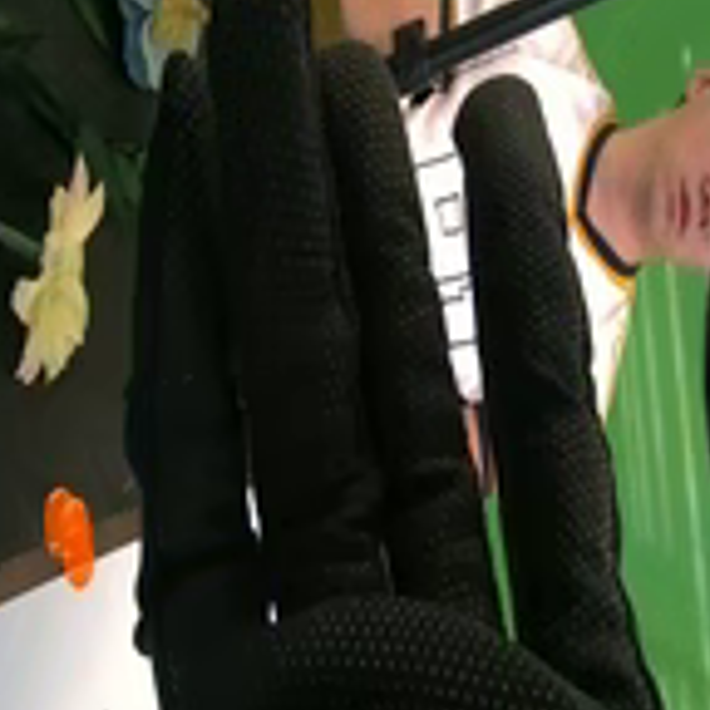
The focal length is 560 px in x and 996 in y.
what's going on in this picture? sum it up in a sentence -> black textured fingers reach across the view, with flowers and a small orange object on one side and a person in a white top against a green background on the other.
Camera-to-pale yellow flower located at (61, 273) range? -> 19.6 centimeters
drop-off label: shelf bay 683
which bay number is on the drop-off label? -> bay 683
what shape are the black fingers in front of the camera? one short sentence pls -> they're long and narrow with rounded tips.
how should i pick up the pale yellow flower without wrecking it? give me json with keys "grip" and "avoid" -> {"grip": "hold it gently by the stem", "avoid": "squeezing or bending the petals"}
